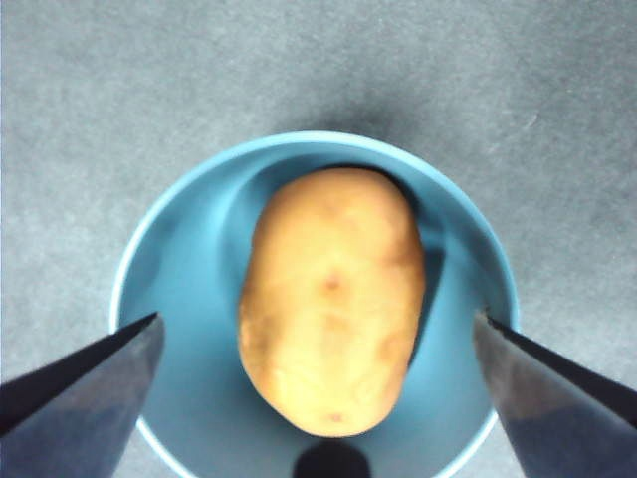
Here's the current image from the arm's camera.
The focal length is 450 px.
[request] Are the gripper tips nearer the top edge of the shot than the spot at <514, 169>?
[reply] No
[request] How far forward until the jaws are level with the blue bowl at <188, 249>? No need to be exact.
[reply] 3 cm
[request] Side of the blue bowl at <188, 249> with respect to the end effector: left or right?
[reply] Left
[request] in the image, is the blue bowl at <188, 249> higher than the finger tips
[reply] Yes
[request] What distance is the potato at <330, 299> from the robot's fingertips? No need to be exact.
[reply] 1 cm
